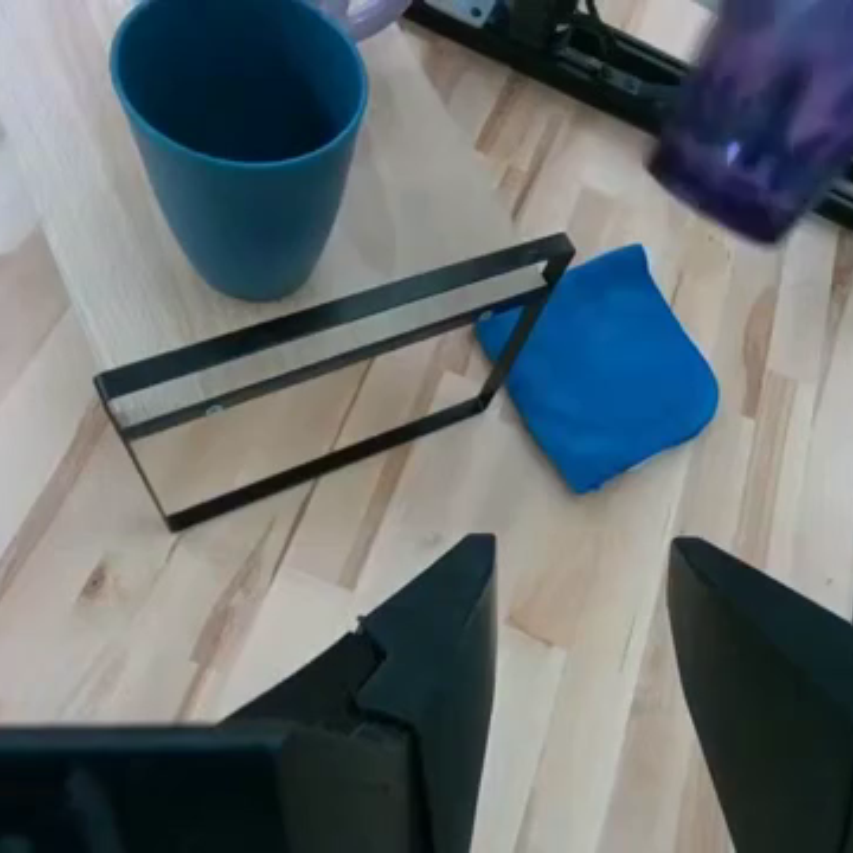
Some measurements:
Q: lateral offset of the blue cup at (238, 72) from the gripper fingers? No need to be exact.
A: Left 4 inches
Q: Please estimate how far the blue cup lies ahead of the gripper tips along its pointing axis. No need to be exact.
A: 8 inches
